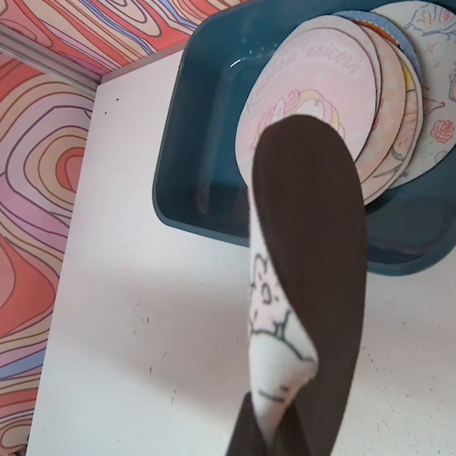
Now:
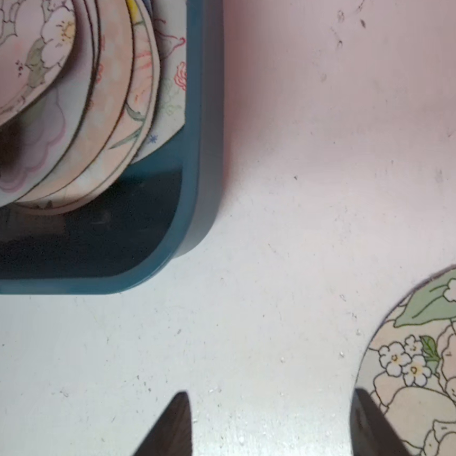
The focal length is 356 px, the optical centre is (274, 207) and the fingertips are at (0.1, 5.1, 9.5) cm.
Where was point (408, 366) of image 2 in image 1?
out of view
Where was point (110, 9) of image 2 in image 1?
[391, 79]
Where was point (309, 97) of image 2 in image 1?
out of view
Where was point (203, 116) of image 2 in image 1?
out of view
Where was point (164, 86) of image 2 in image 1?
[422, 137]
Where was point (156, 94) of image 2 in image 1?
[415, 142]
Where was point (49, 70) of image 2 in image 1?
[342, 115]
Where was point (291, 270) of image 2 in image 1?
out of view
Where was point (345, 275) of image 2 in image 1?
out of view
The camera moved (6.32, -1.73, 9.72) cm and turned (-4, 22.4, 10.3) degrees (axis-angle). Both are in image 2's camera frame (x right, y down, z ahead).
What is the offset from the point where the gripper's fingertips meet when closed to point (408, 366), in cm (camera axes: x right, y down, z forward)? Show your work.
Match in image 1: out of view, so can't triangulate
Estimated depth ~ 19.9 cm
Right of the camera ~ 7.5 cm
Down from the camera ~ 8.3 cm
Offset = (right, down, depth) - fingertips = (7.5, 8.3, 19.9) - (0.1, 5.1, 9.5) = (7.4, 3.2, 10.4) cm
Between the fingers? no
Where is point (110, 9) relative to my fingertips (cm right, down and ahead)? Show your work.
Match in image 1: (391, 79)
Lens distortion: small
Corrected for the turn = (391, 79) rotated by (4, -22.4, -10.3) degrees = (223, 49)
Disparity in x = 223 - 110 = 113 px
Pixels from centre = 223 - 274 = -51 px
Depth = (focal length * move right - pixels from centre * move ahead) / disparity = (356 * 6.32 - (-51) * 9.72) / 113 = (2249.92 - (-495.72)) / 113 = 2745.64 / 113 = 24.3 cm
Right of the camera ~ -11.2 cm
Down from the camera ~ -12.6 cm
Offset = (right, down, depth) - fingertips = (-11.2, -12.6, 24.3) - (0.1, 5.1, 9.5) = (-11.3, -17.7, 14.8) cm
Between the fingers? no
